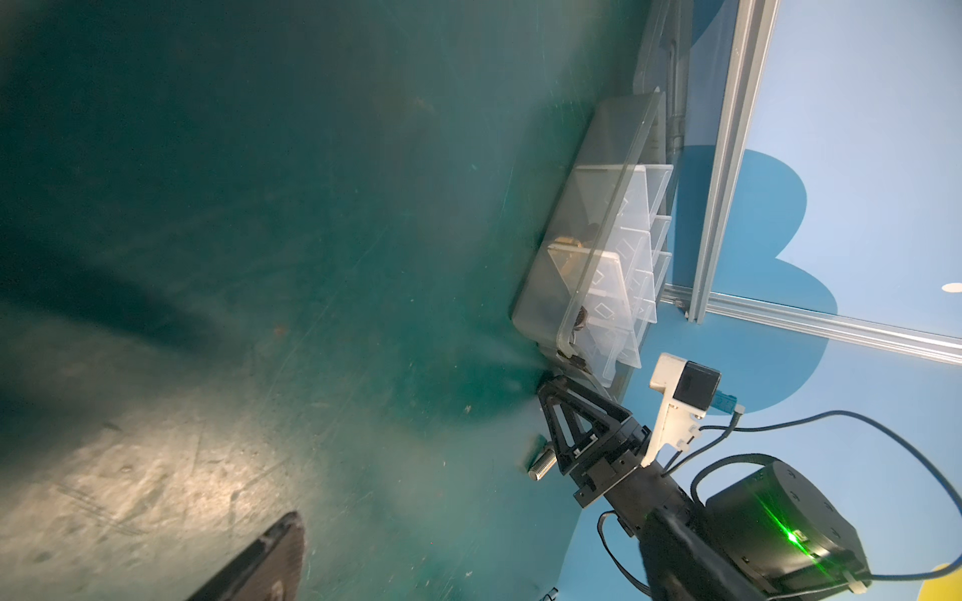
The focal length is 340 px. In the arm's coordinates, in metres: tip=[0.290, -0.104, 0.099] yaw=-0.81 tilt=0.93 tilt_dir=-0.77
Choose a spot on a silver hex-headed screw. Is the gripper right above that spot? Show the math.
Silver hex-headed screw: pixel (541, 466)
Spot straight below the gripper: (317, 388)
Gap right in the picture ~ 0.208 m
Gap up in the picture ~ -0.218 m
Picture right, in the arm's axes = (cos(yaw), sin(yaw)) = (cos(-0.81), sin(-0.81)) = (0.689, -0.724)
Picture up, in the arm's axes = (-sin(yaw), cos(yaw)) = (0.724, 0.689)
Move = gap right * picture right + gap up * picture up = 0.208 * (0.689, -0.724) + (-0.218) * (0.724, 0.689) = (-0.015, -0.301) m
New position = tip + move = (0.290, -0.104) + (-0.015, -0.301) = (0.275, -0.405) m
Distance to move = sqrt((-0.015)**2 + (-0.301)**2) = 0.301 m
Lined up (within 0.02 m)? 0.301 >= 0.02, so no
